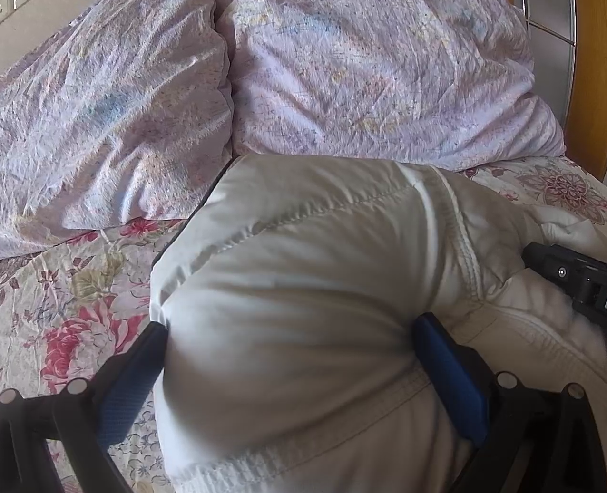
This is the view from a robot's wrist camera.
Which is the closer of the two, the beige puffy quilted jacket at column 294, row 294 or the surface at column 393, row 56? The beige puffy quilted jacket at column 294, row 294
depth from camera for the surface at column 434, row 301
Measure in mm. About 113 millimetres
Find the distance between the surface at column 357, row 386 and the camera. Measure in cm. About 8.8 centimetres
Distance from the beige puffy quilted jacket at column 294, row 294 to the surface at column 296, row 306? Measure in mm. About 5 millimetres
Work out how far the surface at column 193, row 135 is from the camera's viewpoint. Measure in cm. About 29.1 centimetres
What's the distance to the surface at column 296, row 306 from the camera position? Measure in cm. About 9.5 centimetres
